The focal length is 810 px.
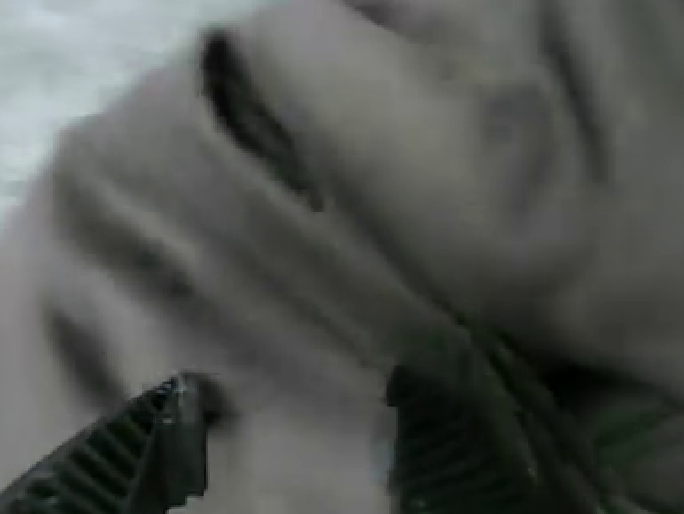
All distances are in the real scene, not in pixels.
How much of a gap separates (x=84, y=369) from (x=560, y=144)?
8.4 centimetres

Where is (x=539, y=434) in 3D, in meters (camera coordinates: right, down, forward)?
(0.030, 0.027, 0.130)

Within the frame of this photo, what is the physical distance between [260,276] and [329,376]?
0.77 inches

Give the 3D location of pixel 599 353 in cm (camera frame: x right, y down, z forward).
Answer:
(4.0, 1.5, 13.2)

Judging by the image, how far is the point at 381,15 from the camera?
0.434 feet

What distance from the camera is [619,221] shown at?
5.01 inches

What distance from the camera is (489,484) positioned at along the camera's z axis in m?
0.105

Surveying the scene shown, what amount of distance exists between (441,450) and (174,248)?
0.052 m

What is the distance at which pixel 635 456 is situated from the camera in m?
0.135

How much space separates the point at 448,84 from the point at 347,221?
0.025 meters

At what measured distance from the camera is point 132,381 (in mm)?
130

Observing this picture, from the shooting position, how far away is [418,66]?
0.125m

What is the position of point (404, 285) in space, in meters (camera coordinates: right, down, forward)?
(0.010, 0.005, 0.130)

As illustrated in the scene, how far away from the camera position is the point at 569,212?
12.7 cm

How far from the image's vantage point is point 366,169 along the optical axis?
12.5 cm

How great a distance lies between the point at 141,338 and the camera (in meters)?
0.129

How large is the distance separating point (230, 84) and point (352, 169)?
25 mm
